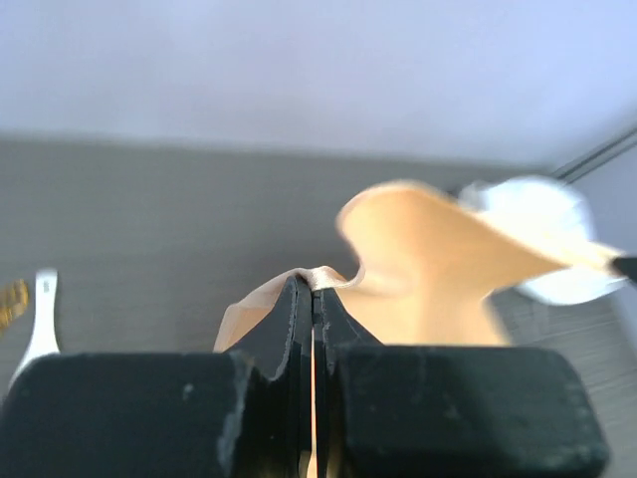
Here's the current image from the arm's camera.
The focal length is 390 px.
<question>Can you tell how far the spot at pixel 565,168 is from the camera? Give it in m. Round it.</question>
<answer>Around 0.81 m</answer>
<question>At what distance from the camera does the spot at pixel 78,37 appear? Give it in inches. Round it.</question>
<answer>Around 14 in</answer>
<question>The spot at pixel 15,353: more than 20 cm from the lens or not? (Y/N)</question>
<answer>Y</answer>
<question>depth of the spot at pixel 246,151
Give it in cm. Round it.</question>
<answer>Around 54 cm</answer>
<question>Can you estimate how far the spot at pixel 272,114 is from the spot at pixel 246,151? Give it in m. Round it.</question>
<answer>Around 0.07 m</answer>
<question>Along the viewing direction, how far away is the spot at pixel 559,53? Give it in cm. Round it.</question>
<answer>Around 49 cm</answer>
